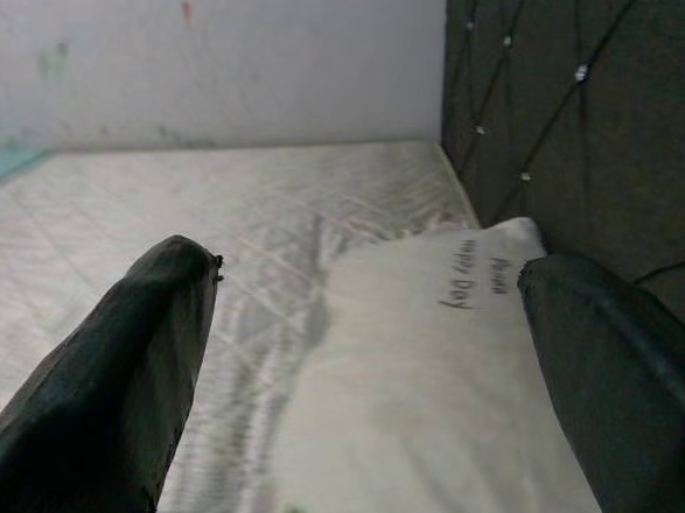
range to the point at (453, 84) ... 1200 mm
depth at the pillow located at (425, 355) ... 451 mm
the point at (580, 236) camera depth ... 567 mm
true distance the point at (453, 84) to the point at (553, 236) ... 689 mm
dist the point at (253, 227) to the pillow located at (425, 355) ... 661 mm
